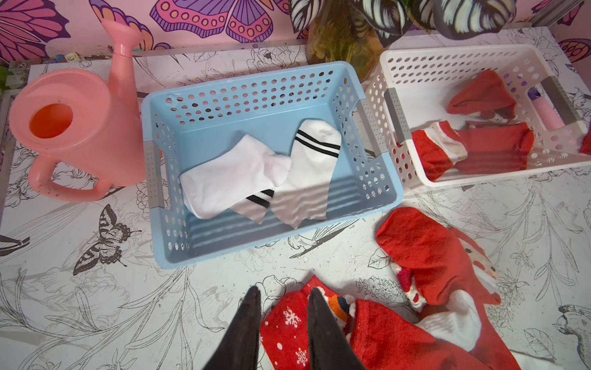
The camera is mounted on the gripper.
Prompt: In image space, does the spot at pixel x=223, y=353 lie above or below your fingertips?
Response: Below

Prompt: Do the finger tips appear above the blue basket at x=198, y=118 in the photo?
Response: No

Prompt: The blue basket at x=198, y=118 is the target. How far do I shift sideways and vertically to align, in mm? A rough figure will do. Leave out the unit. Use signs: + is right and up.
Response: [-138, +22]

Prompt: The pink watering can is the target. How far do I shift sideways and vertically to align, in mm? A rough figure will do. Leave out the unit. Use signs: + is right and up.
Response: [-218, +47]

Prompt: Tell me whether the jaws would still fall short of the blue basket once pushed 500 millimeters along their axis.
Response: No

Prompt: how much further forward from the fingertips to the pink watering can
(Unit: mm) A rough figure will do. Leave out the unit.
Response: 158

